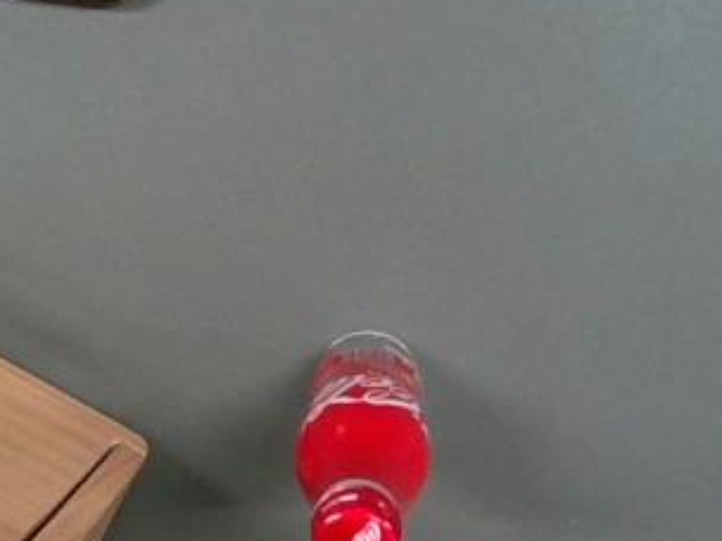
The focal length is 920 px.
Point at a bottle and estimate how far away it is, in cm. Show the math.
Position in the image: (362, 444)
Opposite edges: (295, 459), (428, 459)
Apparent size = 428 - 295 = 133 px
Real size ~ 4.9 cm
Distance from the camera = focal length * real size / apparent size = 920 * 4.9 / 133 = 33.9 cm
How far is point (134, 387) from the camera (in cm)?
46.0
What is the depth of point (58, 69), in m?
0.416
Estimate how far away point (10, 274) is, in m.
0.445
